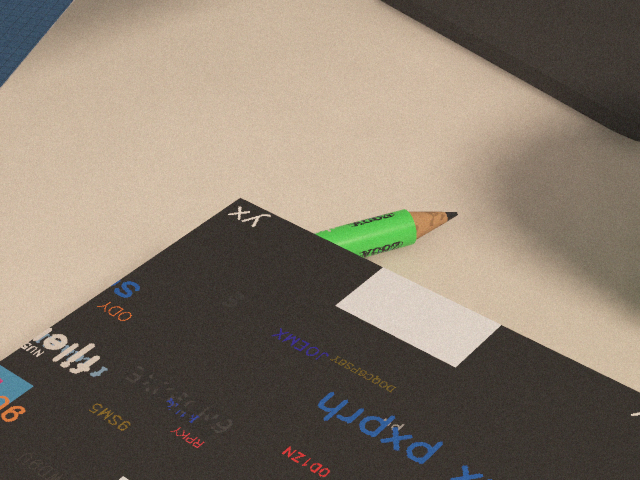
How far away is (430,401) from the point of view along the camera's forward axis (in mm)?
298

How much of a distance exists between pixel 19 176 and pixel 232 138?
0.210 ft

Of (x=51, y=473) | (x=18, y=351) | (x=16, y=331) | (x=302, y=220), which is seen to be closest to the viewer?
(x=51, y=473)

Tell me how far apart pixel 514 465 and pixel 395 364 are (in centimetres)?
3.6

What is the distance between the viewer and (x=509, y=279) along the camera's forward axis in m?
0.386

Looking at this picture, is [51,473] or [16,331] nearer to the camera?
[51,473]

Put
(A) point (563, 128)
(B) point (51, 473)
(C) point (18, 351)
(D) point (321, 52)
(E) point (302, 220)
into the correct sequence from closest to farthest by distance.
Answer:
1. (B) point (51, 473)
2. (C) point (18, 351)
3. (E) point (302, 220)
4. (A) point (563, 128)
5. (D) point (321, 52)

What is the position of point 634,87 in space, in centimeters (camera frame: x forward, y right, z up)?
(44.7, 9.6, 4.7)

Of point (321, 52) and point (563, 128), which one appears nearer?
point (563, 128)

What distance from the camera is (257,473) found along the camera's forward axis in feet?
0.923

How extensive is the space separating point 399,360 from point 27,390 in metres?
0.078

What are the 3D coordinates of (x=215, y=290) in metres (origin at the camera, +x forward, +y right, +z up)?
(0.326, -0.023, -0.011)

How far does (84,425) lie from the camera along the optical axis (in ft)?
0.955

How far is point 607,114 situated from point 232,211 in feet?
0.475

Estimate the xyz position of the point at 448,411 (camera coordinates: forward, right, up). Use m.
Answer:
(0.296, 0.026, -0.035)

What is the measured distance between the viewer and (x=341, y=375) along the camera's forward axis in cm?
30.4

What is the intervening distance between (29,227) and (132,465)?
0.134 metres

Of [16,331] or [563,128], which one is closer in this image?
[16,331]

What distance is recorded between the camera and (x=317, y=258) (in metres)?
0.336

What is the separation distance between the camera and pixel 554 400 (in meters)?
0.299

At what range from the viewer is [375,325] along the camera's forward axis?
1.041ft

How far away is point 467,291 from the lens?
382 millimetres
